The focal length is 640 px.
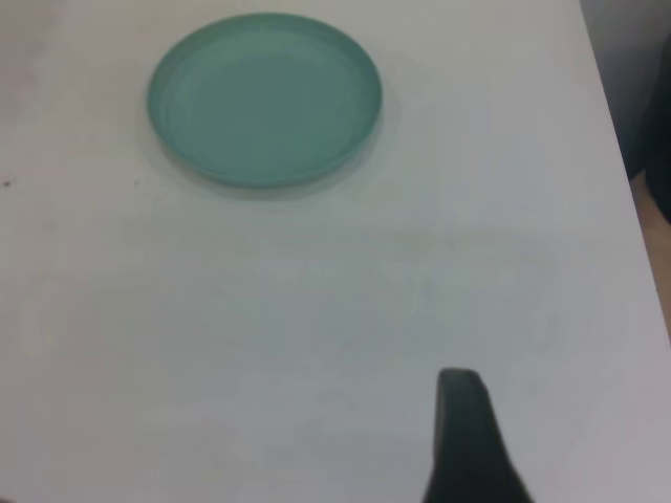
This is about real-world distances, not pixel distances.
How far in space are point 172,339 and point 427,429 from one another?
0.624ft

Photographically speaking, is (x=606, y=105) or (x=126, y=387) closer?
(x=126, y=387)

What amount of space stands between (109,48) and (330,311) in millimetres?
348

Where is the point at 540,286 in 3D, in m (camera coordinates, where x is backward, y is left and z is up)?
(-0.487, -0.160, -0.023)

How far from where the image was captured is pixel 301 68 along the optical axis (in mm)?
599

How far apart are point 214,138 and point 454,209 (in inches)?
8.41

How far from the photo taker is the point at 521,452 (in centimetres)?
42.2

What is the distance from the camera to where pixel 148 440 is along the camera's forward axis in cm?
42.4

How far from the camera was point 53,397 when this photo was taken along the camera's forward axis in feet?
1.44

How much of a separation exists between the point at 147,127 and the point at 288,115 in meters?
0.12

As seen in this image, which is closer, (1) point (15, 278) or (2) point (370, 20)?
(1) point (15, 278)

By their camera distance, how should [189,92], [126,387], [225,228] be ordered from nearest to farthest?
[126,387] → [225,228] → [189,92]

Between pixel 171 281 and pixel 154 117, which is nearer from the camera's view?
pixel 171 281

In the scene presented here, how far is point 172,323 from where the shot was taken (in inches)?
18.40

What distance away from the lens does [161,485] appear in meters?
0.41

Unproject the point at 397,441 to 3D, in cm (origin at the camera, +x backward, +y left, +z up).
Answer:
(-42.5, -4.5, -12.3)

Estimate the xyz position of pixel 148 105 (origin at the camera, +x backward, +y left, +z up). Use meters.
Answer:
(-0.556, 0.157, 0.132)

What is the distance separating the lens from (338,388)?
17.47 inches

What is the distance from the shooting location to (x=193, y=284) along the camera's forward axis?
1.589ft

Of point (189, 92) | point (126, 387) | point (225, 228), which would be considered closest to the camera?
point (126, 387)

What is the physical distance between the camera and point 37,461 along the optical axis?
416 millimetres

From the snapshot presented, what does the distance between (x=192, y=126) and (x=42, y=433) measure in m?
0.28

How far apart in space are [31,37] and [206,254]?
12.15 inches
